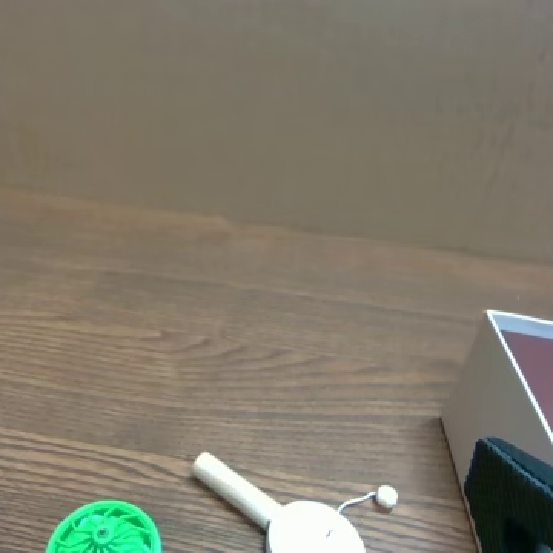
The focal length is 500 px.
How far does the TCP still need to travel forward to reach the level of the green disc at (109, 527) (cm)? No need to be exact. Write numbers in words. nine centimetres
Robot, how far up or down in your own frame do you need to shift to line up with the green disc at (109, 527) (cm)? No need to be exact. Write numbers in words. fourteen centimetres down
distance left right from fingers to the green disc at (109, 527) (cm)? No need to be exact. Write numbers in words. six centimetres left
